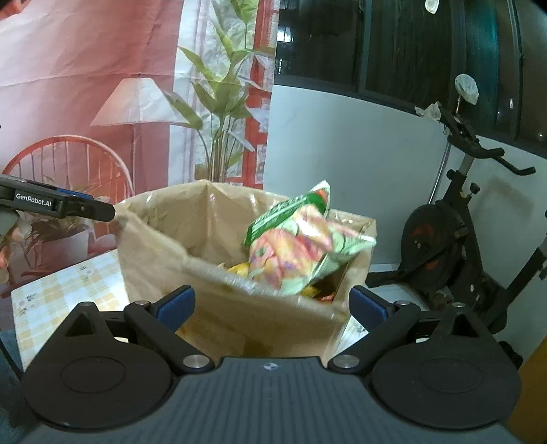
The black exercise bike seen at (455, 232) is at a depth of 95 cm.
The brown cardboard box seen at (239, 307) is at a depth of 20 cm.
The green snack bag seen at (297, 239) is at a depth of 24 cm.
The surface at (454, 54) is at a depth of 108 cm.
